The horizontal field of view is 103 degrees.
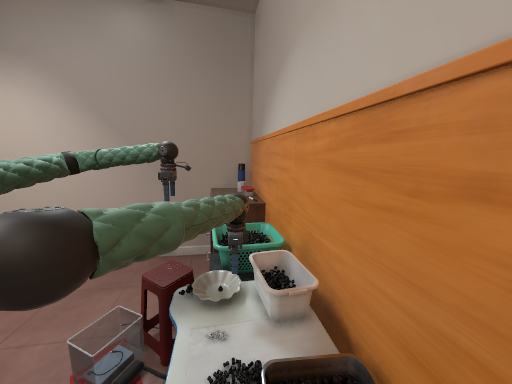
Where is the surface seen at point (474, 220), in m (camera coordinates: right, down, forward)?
(0.311, 0.041, 0.290)

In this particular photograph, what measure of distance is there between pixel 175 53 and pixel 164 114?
22.60 inches

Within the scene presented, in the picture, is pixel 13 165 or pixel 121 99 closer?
pixel 13 165

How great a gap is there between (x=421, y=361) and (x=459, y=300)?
0.498 feet

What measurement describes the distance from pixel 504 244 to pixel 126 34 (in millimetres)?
2632

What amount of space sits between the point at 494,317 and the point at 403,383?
0.250m

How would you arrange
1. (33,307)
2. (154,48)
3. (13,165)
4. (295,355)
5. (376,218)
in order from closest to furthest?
(33,307), (376,218), (295,355), (13,165), (154,48)

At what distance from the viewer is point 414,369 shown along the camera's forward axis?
378mm

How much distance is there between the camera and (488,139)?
274 mm

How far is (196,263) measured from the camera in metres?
2.120

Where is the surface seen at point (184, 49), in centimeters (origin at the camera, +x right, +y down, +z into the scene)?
(-68.3, -136.2, 194.2)

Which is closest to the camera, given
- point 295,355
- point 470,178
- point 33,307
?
point 33,307

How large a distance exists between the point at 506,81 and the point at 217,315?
79.7 centimetres

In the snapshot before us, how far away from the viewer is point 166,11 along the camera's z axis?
1862mm

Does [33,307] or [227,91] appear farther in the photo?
[227,91]

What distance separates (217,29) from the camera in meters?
1.963

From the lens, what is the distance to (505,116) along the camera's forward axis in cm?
25.8

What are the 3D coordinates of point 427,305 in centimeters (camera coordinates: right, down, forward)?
(29.9, 19.8, 35.4)

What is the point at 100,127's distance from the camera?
1929mm

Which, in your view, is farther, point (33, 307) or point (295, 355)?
point (295, 355)

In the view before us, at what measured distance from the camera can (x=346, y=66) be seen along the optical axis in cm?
59.4

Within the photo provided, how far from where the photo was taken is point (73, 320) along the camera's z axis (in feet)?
4.471

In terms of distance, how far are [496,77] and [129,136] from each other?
2.351 m
